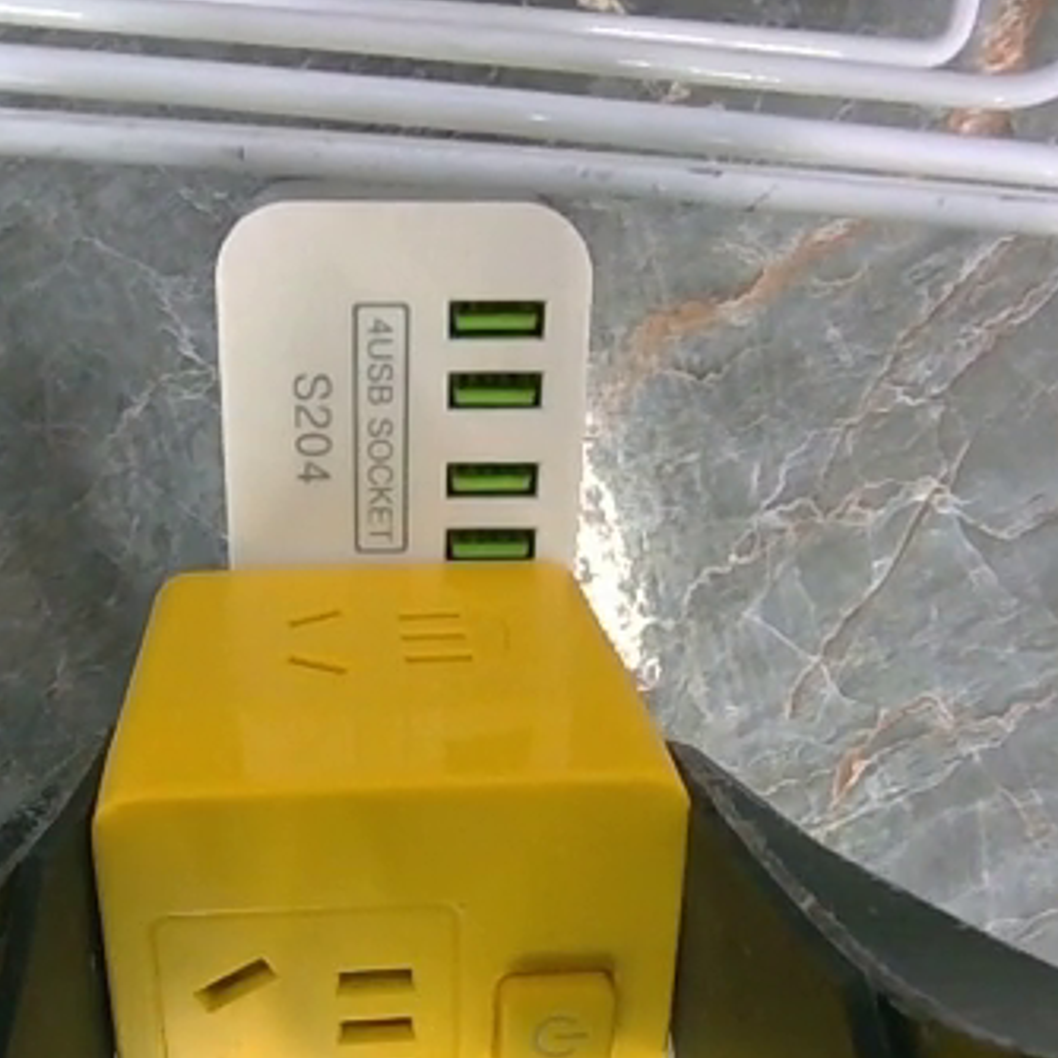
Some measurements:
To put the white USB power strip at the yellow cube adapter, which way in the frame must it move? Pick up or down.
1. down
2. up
1
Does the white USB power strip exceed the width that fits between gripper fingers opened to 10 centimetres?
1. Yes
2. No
2
